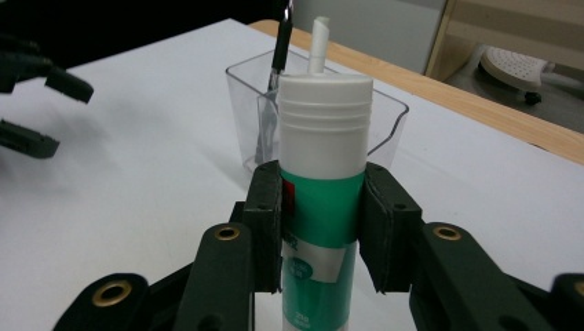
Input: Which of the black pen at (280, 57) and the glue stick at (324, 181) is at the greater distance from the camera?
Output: black pen
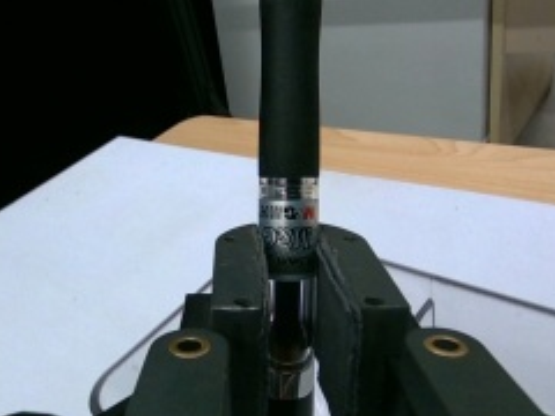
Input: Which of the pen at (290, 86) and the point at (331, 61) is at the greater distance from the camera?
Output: point at (331, 61)
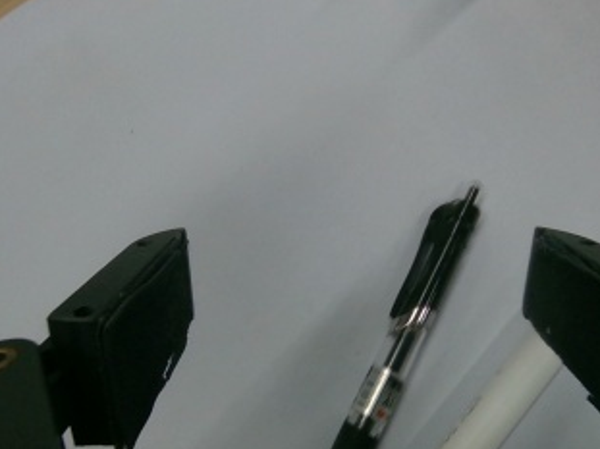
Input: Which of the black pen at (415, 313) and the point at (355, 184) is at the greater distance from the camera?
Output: point at (355, 184)
